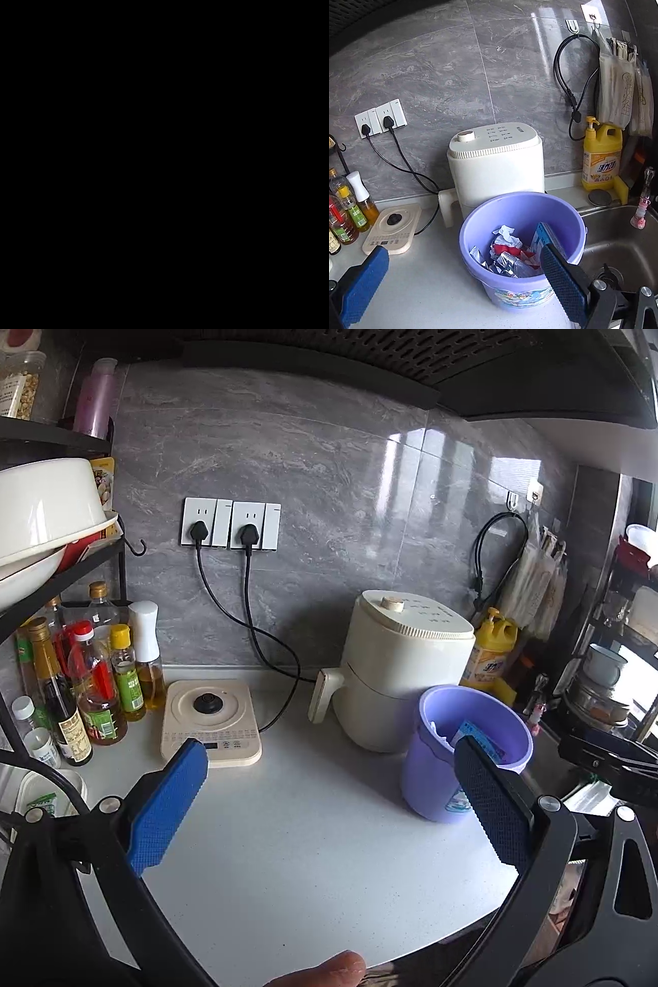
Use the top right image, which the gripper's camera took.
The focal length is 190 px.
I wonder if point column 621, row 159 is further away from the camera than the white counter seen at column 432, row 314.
Yes.

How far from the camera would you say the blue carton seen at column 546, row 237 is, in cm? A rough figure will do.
It's 31 centimetres away.

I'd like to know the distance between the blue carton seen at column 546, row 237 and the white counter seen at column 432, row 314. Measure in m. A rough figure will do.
Roughly 0.27 metres.

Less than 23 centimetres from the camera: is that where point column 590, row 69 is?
No.

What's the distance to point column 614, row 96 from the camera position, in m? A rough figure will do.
About 0.46 metres from the camera.

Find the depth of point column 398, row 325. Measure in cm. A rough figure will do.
That's 25 centimetres.

